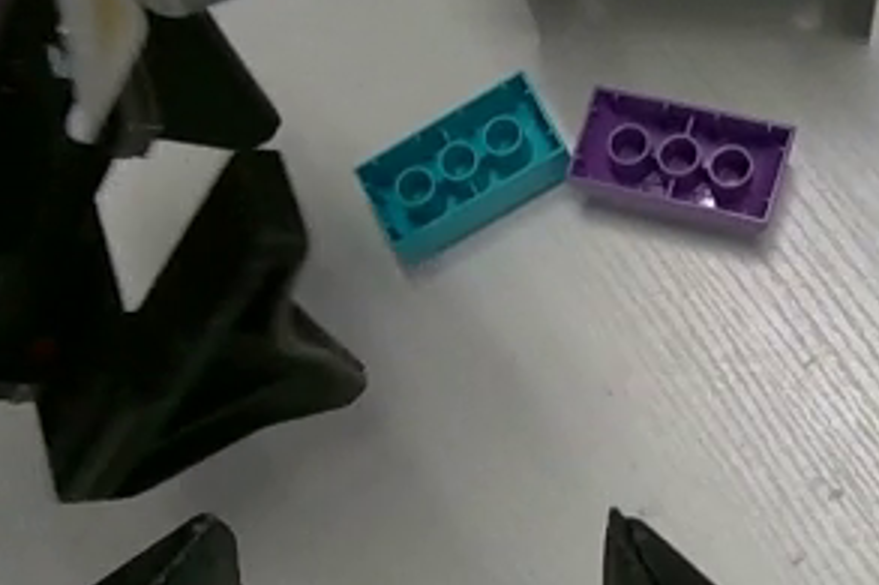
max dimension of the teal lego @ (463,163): 7 cm
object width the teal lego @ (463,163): 4 cm
